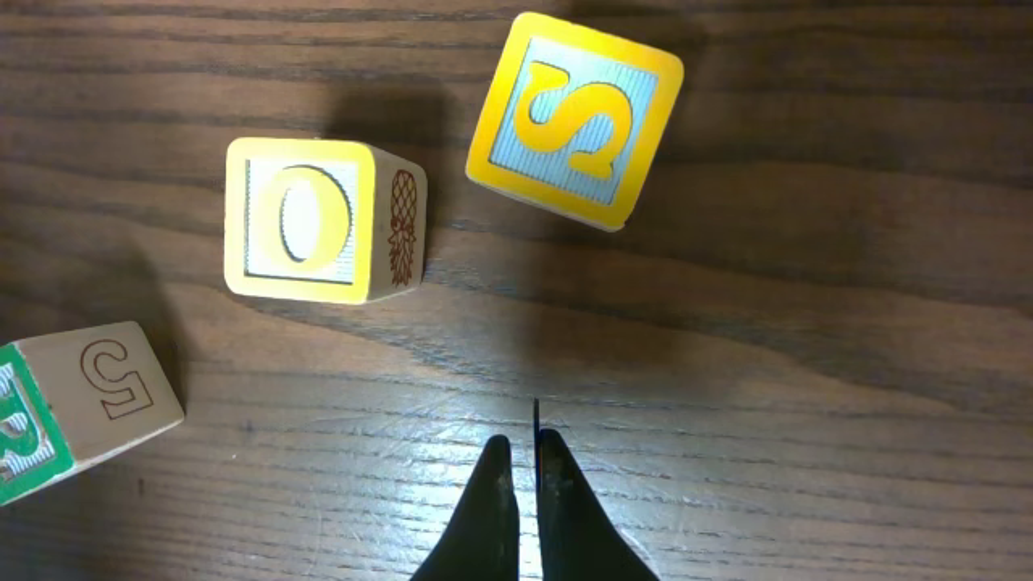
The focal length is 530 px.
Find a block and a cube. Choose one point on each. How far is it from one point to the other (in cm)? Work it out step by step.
Block: at (575, 113), depth ≈ 8.7 cm
Cube: at (87, 397), depth ≈ 11.7 cm
Difference in the image plane ≈ 11.9 cm
Depth difference = 11.7 − 8.7 = 3.0 cm
Straight-line distance = √(difference in the image plane² + depth difference²) = √(11.9² + 3.0²) = 12.3 cm
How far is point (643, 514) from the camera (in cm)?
12.2
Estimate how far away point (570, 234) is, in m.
0.119
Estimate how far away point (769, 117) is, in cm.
11.0
